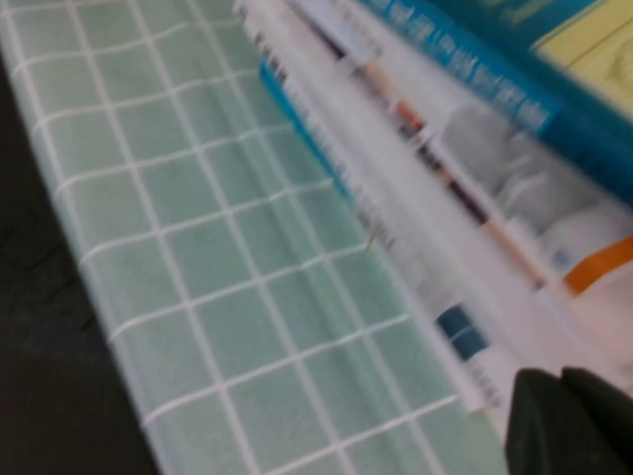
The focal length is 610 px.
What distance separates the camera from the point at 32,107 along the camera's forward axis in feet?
1.091

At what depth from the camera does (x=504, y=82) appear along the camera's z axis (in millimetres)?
216

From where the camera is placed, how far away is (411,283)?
25.0cm

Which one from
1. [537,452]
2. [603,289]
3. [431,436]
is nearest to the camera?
[537,452]

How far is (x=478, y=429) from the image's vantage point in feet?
0.890

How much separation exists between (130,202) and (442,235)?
16.4 cm

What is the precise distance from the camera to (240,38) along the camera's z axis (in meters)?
0.364

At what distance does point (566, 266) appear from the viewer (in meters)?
0.199

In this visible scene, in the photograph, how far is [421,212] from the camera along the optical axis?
23.4 cm

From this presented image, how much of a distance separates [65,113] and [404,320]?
0.211 meters

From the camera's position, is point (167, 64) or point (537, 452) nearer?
point (537, 452)

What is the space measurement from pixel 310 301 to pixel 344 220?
49 millimetres

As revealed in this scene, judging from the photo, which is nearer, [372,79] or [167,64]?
[372,79]

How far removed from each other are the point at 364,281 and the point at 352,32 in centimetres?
11.6

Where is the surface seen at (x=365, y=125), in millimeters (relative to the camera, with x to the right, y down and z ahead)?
(20, -46, 249)

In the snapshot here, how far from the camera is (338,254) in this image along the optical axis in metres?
0.306

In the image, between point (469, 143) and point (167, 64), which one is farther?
point (167, 64)

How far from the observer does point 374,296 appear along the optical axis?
0.297 metres

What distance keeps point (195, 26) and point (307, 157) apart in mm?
110

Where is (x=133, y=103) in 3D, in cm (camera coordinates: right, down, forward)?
(-10.1, -7.4, 33.8)

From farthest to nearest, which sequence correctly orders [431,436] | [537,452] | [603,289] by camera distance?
[431,436] → [603,289] → [537,452]

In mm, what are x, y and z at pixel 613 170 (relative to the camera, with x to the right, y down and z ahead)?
(95, -22, 200)

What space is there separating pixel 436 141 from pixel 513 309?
6.8cm
